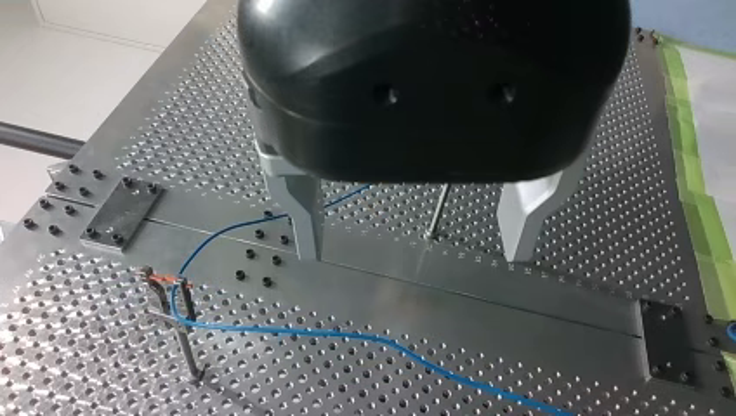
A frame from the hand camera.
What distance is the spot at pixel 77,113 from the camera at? roughly 167.9 cm
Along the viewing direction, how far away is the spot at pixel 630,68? roughly 94.1 cm
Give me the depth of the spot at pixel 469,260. roughly 62.6 cm
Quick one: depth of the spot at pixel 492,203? roughly 69.0 cm
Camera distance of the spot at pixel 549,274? roughly 62.7 cm
